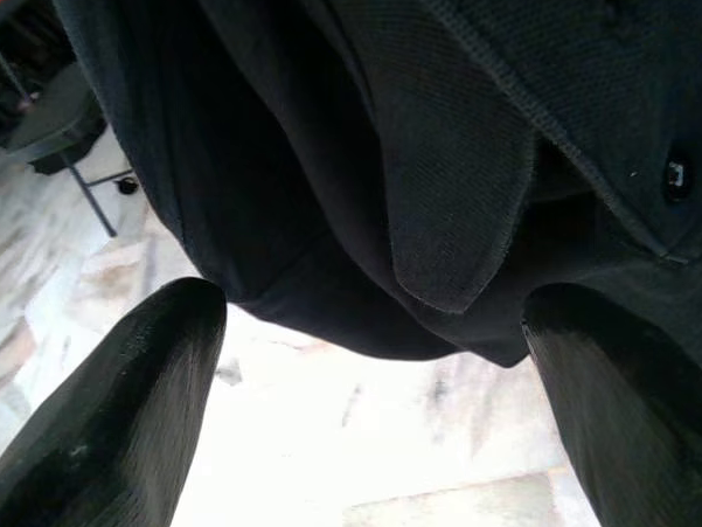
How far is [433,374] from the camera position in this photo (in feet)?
2.645

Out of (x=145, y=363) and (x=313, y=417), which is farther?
(x=313, y=417)

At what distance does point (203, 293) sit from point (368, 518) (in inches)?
30.29

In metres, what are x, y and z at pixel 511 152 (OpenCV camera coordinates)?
(0.023, -0.016, 0.068)

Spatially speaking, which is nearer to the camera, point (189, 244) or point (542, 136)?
point (542, 136)

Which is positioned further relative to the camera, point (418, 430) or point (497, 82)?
point (418, 430)

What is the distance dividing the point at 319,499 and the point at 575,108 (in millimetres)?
845

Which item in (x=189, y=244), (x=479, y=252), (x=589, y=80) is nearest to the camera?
(x=589, y=80)

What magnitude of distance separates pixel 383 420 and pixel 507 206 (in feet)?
2.577

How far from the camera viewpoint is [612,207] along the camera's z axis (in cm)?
7.7

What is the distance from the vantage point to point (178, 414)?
2.93 inches

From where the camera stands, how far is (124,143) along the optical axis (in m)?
0.107

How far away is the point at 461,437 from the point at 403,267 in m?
0.721

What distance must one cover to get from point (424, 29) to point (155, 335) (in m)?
0.058

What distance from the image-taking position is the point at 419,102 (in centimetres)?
7.1

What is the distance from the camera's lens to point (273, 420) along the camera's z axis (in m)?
0.891

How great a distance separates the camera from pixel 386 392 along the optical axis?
827 millimetres

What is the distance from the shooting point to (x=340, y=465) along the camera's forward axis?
0.803 meters

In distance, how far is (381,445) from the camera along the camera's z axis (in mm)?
790

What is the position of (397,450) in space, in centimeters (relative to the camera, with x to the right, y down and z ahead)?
(7.7, 30.8, 77.6)

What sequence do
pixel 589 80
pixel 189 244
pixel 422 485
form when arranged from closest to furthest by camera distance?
pixel 589 80 < pixel 189 244 < pixel 422 485

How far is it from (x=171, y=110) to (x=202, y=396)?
2.48 inches

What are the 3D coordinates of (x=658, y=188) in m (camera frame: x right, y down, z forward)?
(0.051, -0.013, 0.079)
